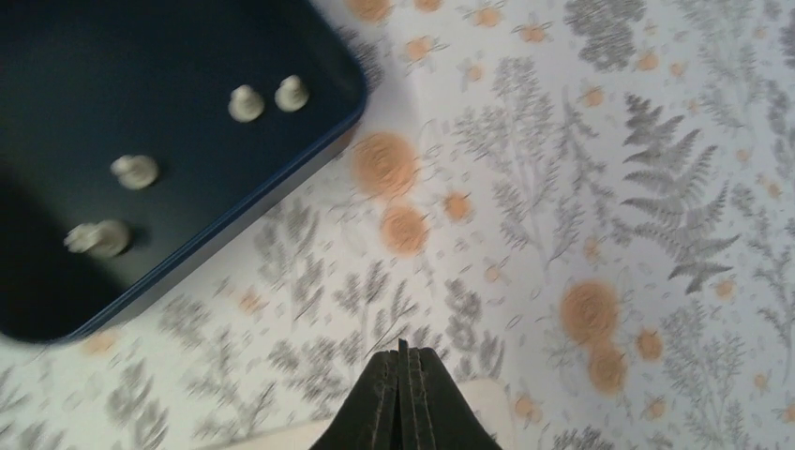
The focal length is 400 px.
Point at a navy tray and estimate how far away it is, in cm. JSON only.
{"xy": [123, 70], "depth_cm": 21.4}
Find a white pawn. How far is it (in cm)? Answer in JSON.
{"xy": [247, 103], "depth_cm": 21.3}
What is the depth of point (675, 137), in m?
0.302
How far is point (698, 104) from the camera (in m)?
0.309
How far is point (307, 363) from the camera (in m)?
0.229
